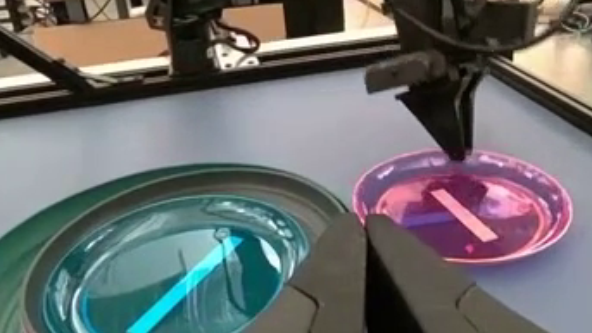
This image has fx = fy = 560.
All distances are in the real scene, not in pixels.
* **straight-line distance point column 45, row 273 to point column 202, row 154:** 23 cm
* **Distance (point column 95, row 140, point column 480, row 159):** 41 cm
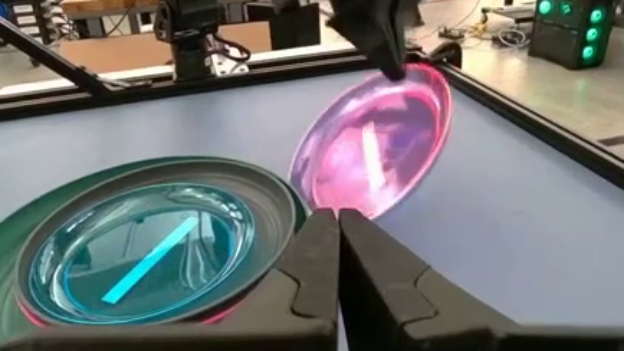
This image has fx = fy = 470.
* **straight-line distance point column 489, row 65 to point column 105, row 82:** 310 cm
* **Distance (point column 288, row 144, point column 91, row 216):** 24 cm
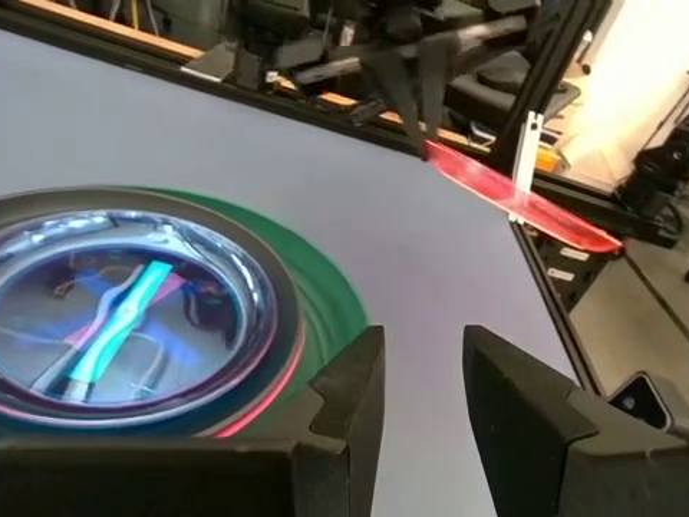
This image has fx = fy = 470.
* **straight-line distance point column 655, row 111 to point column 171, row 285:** 363 cm
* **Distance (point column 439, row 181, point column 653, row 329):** 190 cm
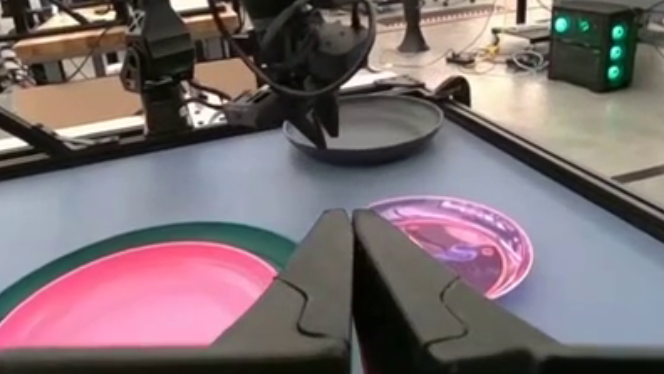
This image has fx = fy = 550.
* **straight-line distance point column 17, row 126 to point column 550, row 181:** 66 cm
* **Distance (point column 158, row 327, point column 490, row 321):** 33 cm
